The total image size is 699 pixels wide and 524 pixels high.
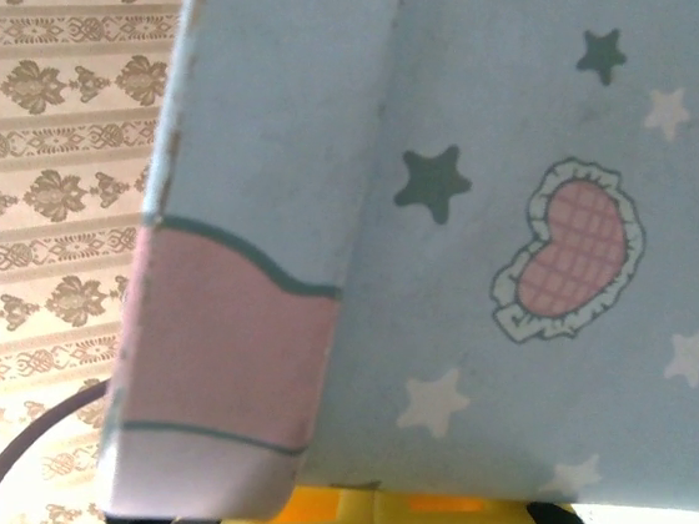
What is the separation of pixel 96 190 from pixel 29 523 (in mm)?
446

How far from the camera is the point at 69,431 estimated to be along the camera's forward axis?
657 mm

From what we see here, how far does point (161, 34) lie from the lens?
0.681 m

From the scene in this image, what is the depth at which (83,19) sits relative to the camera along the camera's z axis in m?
0.655

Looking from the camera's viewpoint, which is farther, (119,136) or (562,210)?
(119,136)

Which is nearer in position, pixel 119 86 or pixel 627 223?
pixel 627 223

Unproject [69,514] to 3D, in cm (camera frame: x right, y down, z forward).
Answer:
(-37.5, 33.8, 65.9)

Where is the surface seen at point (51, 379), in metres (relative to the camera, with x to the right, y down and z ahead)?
(-0.395, 0.157, 0.655)

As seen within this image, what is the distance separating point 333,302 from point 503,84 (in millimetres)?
26

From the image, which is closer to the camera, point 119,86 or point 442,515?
point 442,515

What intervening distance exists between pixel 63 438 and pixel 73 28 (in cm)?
54.5

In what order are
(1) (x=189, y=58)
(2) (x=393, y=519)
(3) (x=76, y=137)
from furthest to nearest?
(3) (x=76, y=137) > (2) (x=393, y=519) > (1) (x=189, y=58)

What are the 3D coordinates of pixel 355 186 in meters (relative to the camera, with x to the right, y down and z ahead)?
(0.001, -0.007, 0.044)

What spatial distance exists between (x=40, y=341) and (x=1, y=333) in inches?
1.78

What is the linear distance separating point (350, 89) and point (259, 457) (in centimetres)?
3.6

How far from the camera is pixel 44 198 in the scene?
0.649 m

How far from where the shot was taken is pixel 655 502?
0.192 feet

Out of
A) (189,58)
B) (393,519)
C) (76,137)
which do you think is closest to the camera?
(189,58)

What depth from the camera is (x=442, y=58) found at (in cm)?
4.3

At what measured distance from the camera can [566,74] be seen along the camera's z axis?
4.4cm

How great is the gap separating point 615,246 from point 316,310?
3.1cm

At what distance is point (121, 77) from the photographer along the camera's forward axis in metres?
0.669

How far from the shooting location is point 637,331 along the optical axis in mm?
52
